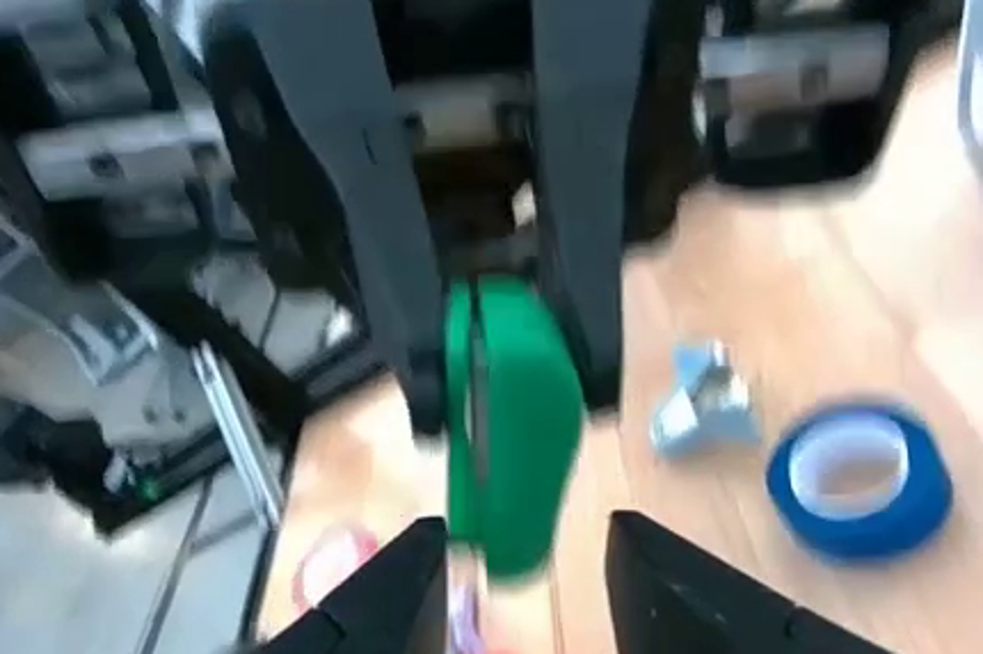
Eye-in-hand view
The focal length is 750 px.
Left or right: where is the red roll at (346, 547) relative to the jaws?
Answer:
left
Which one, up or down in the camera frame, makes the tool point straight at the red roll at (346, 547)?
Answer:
down
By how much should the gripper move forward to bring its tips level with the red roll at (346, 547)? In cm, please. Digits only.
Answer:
30.0
